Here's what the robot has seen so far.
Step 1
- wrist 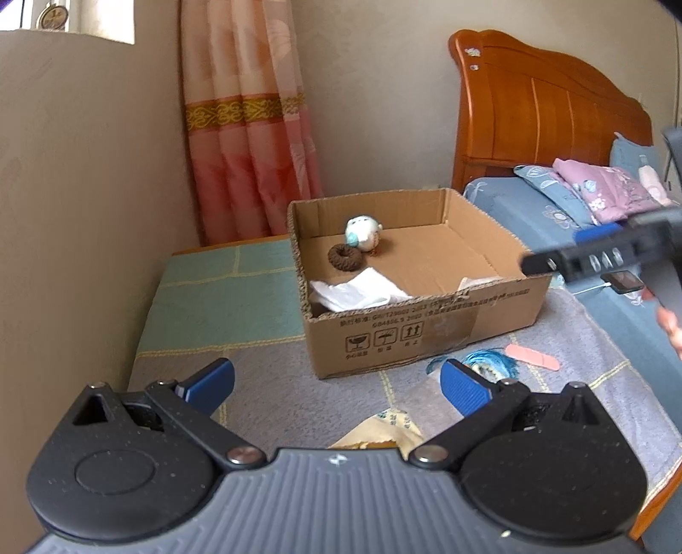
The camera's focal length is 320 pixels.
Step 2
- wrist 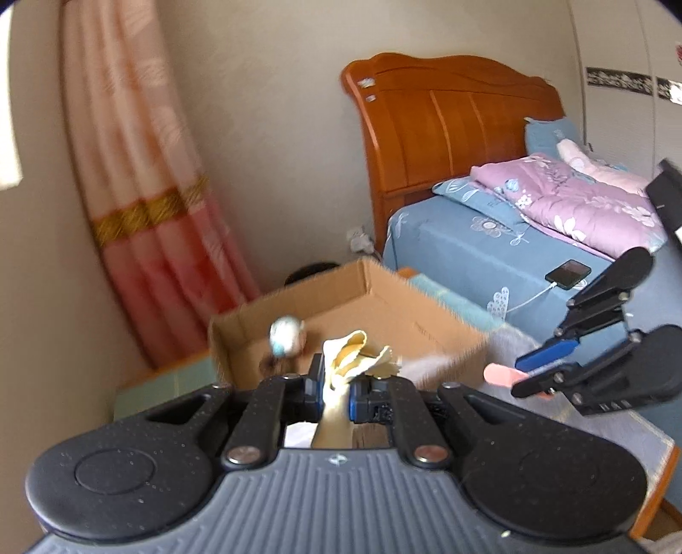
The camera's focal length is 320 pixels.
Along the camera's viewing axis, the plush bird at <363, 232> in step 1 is 40 cm out.
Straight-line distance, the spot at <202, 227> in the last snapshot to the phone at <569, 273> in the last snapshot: 93 cm.
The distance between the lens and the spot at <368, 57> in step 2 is 106 cm.
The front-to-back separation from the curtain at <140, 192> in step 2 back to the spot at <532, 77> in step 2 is 81 cm.
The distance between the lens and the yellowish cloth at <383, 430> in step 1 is 21 cm.
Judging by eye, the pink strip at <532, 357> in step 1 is 28 cm from the camera.
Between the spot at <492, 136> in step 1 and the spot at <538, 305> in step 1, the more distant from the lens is the spot at <492, 136> in step 1.
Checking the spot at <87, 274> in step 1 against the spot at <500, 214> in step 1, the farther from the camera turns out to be the spot at <500, 214> in step 1.
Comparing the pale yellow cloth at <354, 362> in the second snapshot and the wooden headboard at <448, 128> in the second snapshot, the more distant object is the wooden headboard.
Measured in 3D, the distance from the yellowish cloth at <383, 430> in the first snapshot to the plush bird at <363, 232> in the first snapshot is 25 cm.
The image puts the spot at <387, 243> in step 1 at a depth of 45 cm.
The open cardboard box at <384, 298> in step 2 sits 48 cm from the camera.
